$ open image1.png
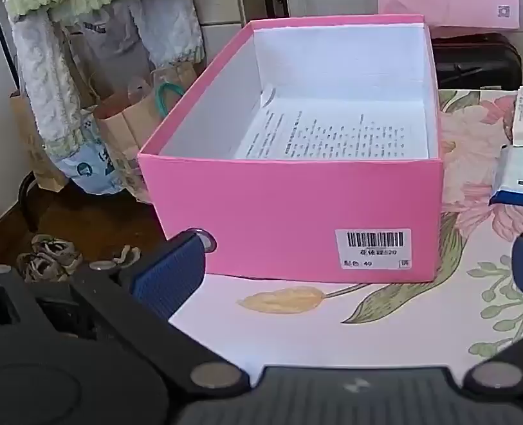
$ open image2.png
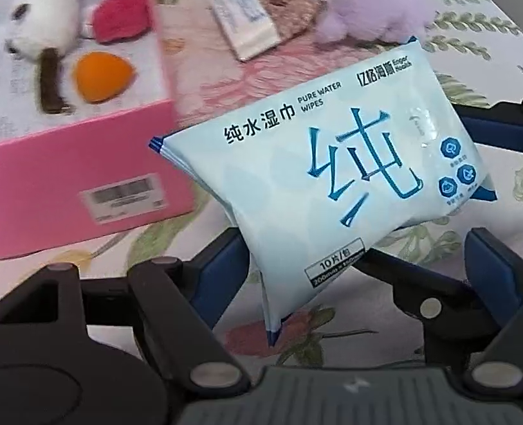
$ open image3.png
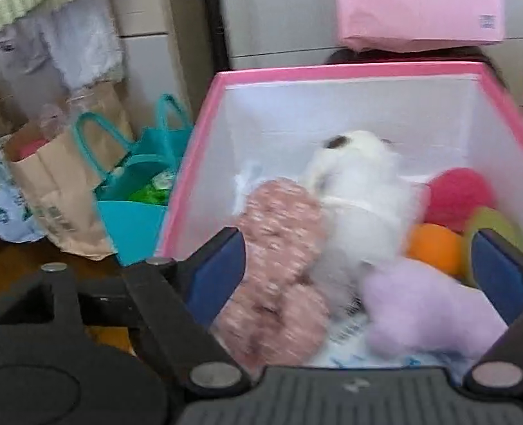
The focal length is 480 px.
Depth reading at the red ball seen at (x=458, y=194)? 0.331 m
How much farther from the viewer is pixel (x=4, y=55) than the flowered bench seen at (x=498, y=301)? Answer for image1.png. 1.109 m
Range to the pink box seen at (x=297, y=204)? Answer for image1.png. 0.312 m
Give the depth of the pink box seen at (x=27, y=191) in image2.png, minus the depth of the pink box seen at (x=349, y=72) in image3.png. -0.081 m
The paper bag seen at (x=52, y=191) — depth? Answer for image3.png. 0.996 m
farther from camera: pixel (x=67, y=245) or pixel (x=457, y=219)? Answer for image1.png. Pixel (x=67, y=245)
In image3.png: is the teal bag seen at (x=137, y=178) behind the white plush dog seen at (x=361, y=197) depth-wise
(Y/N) Y
